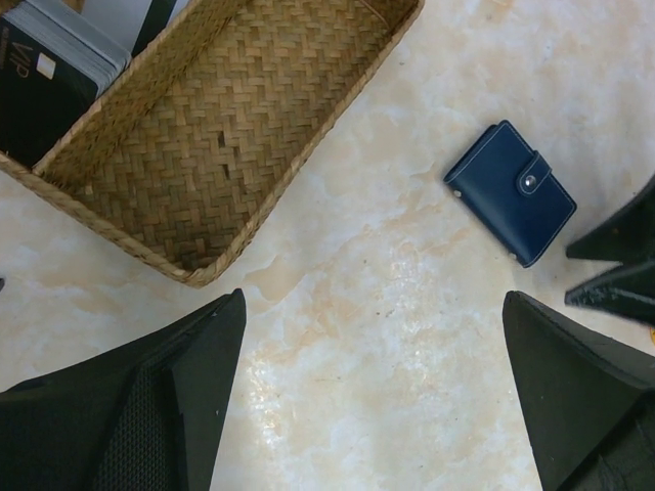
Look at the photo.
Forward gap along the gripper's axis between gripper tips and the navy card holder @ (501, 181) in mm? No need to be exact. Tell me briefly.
194 millimetres from the fingertips.
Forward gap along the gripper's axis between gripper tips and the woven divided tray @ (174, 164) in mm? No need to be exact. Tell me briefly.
153 millimetres from the fingertips.
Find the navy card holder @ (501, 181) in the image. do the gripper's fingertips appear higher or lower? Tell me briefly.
The gripper's fingertips are lower in the image.
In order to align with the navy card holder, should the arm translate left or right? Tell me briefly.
right
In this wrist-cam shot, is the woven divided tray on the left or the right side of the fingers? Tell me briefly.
My answer: left.
